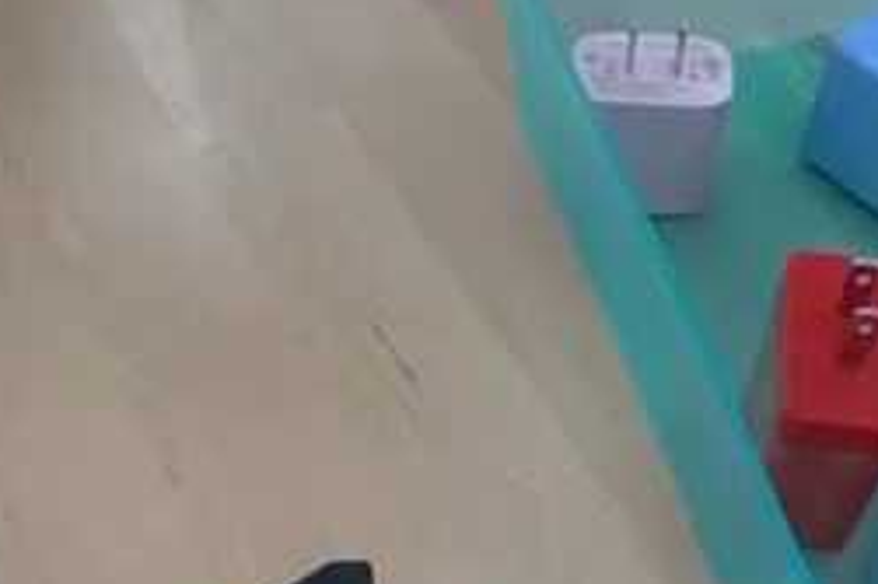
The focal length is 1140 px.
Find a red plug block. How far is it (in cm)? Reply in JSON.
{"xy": [830, 407], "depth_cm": 23.6}
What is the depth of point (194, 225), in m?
0.329
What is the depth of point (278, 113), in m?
0.355
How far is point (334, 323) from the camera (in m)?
0.312
